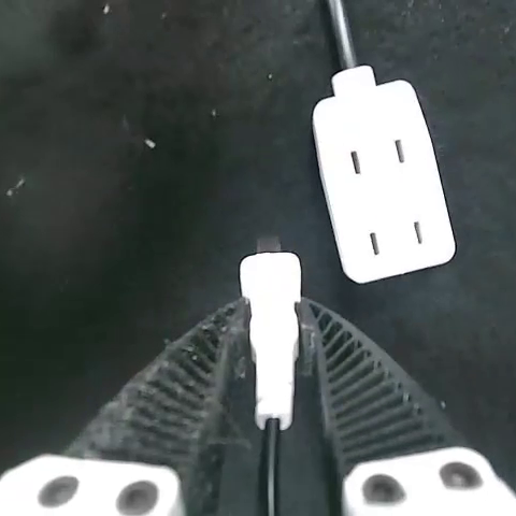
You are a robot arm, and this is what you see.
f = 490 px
**Question:** Measure the white outlet block at <384, 183> for me, longest side.
**Answer:** Approximately 58 mm

**Question:** Any idea how wide the white outlet block at <384, 183> is?
**Answer:** Approximately 30 mm

**Question:** What distance separates the white outlet block at <384, 183> from the camera?
**Answer:** Approximately 130 mm

**Question:** what depth is the white plug at <271, 288> at
**Answer:** Approximately 122 mm

